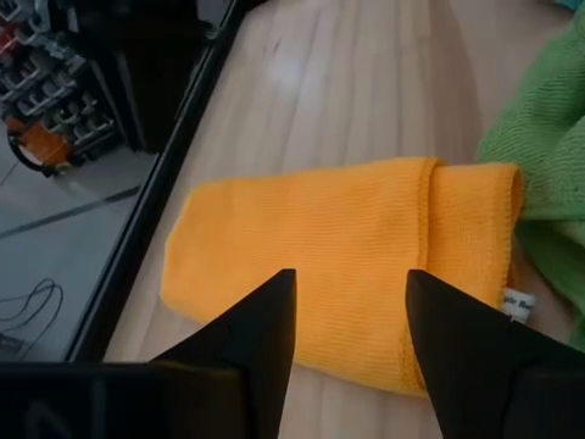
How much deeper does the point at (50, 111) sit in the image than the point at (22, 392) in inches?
109.4 in

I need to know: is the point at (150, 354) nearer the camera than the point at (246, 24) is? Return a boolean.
True

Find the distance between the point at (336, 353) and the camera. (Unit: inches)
6.2 in

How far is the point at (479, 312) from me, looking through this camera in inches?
2.9 in

